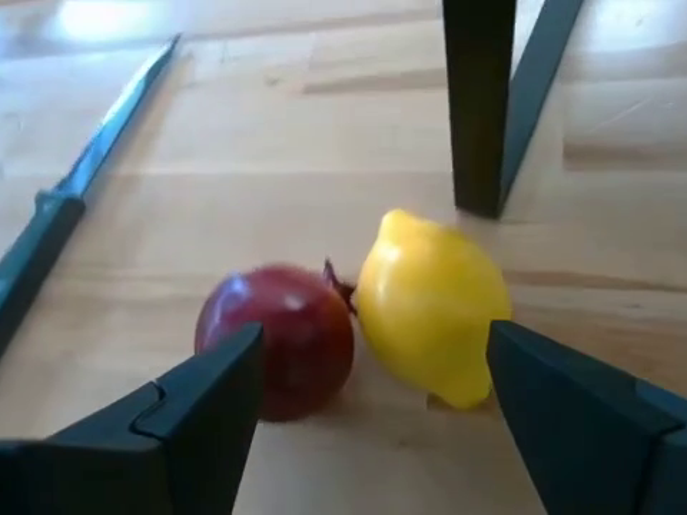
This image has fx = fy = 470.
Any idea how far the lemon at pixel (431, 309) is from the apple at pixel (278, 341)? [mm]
About 42 millimeters.
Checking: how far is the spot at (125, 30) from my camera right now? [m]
It's 0.278 meters away.
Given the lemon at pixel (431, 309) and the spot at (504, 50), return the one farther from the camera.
That would be the lemon at pixel (431, 309).
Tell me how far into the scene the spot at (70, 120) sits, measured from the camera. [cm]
The depth is 25.1 centimeters.
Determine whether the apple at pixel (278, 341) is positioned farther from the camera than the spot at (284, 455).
no
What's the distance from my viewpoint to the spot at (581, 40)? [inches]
Roughly 7.9 inches.
